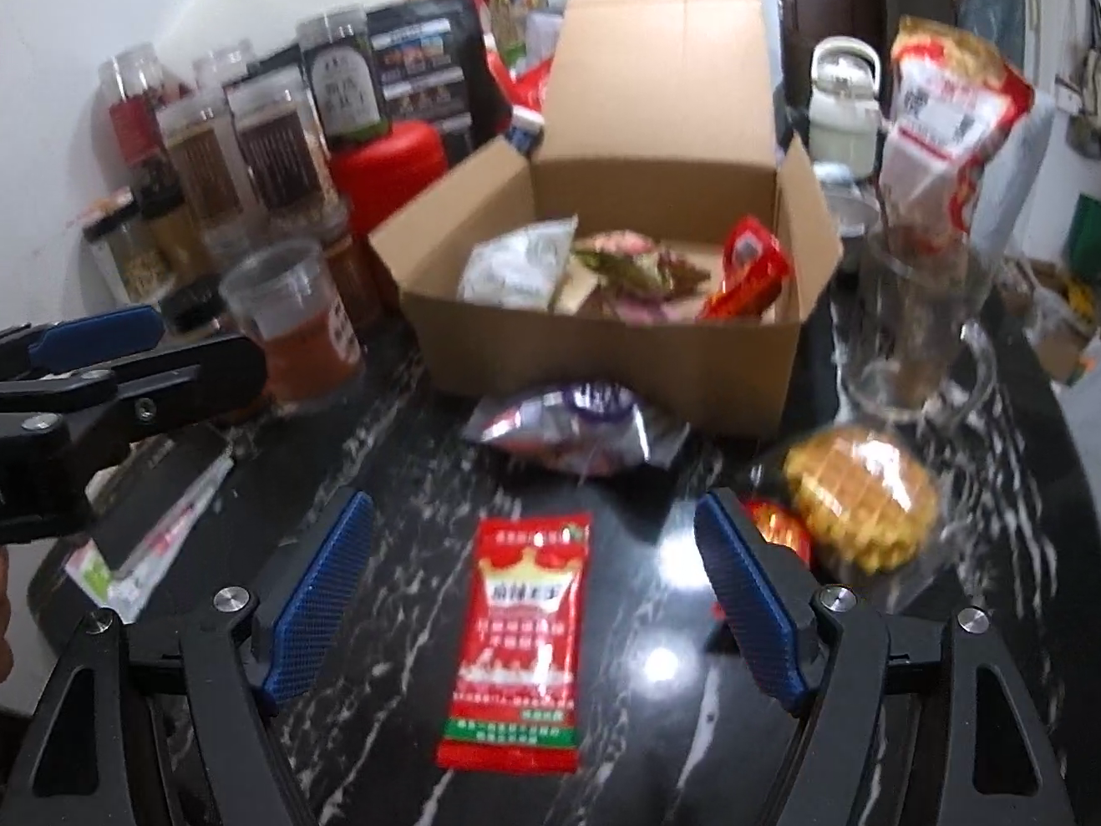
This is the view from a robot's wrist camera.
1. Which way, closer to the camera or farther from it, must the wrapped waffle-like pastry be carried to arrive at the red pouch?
Farther
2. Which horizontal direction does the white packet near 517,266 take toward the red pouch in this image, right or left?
Right
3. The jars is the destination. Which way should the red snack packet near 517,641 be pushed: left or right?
Left
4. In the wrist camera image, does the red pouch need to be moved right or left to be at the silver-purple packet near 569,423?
Left
